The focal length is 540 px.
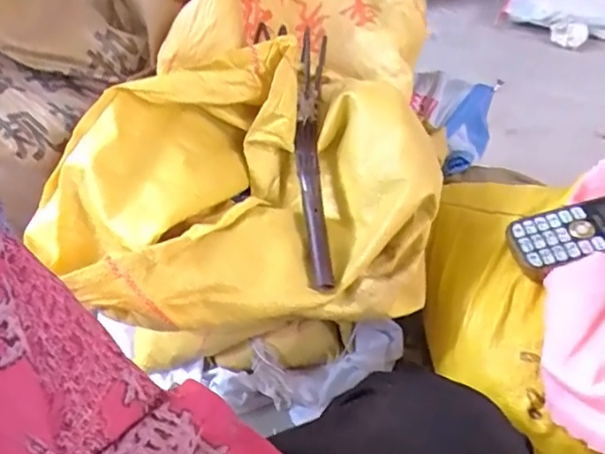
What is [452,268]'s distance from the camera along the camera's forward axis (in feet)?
1.711

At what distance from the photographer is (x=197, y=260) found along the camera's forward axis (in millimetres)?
399

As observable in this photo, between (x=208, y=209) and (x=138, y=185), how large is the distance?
0.203 ft

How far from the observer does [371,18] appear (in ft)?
2.036

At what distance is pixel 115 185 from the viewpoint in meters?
0.430

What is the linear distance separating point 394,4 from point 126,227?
0.402 m

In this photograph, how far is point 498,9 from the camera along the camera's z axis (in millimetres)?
1367

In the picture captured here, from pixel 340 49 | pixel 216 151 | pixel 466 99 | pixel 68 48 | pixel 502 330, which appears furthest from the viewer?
pixel 466 99

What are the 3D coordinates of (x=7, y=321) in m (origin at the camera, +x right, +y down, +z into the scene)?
(-0.111, 0.036, 0.202)

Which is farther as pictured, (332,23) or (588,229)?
(332,23)

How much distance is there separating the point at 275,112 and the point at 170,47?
13.6 centimetres

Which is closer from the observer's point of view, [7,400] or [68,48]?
[7,400]

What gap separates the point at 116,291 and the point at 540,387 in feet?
1.062

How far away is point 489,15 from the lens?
4.555ft

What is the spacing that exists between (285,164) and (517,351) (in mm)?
254

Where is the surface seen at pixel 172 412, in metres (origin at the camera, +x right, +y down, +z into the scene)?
(-0.068, 0.098, 0.283)

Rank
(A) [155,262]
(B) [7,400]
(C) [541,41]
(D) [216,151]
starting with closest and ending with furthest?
(B) [7,400] → (A) [155,262] → (D) [216,151] → (C) [541,41]

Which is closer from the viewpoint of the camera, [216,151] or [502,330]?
[502,330]

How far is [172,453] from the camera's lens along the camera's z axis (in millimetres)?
271

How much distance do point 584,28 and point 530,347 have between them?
180.5cm

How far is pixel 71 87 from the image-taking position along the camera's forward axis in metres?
0.567

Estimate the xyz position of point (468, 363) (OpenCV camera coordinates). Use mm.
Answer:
(140, 115, 453)

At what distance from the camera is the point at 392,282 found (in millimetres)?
444
